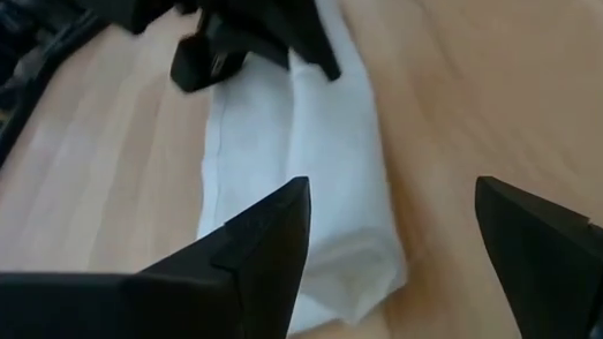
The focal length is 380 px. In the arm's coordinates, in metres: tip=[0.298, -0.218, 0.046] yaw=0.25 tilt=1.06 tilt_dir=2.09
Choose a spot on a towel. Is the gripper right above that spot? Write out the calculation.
Towel: at (266, 98)
Spot straight below the gripper: (453, 266)
Gap right in the picture ≈ -0.121 m
Gap up in the picture ≈ 0.145 m
Picture right, in the arm's axes = (cos(yaw), sin(yaw)) = (cos(0.25), sin(0.25)) = (0.969, 0.247)
Picture up, in the arm's axes = (-sin(yaw), cos(yaw)) = (-0.247, 0.969)
Move = gap right × picture right + gap up × picture up = -0.121 × (0.969, 0.247) + 0.145 × (-0.247, 0.969) = (-0.153, 0.111) m
Goal = tip + move = (0.298, -0.218) + (-0.153, 0.111) = (0.145, -0.107) m
Length of the move = √((-0.153)² + 0.111²) = 0.189 m
Lined up (within 0.02 m)? 0.189 ≥ 0.02, so no
